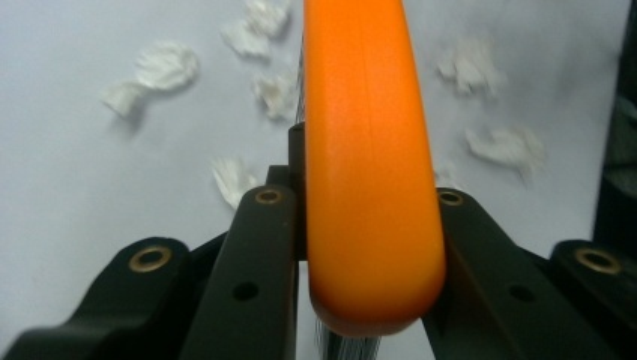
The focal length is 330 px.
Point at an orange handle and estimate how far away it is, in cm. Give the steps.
Pixel: (374, 233)
Edge pixels: (307, 168), (430, 165)
Apparent size = sqrt((430 - 307)^2 + (168 - 165)^2) = 123 px
Real size ≈ 2.7 cm
Distance from the camera = focal length * real size / apparent size = 330 * 2.7 / 123 = 7.2 cm
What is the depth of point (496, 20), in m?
0.28
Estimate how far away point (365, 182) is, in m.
0.07
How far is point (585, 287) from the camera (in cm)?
5.8
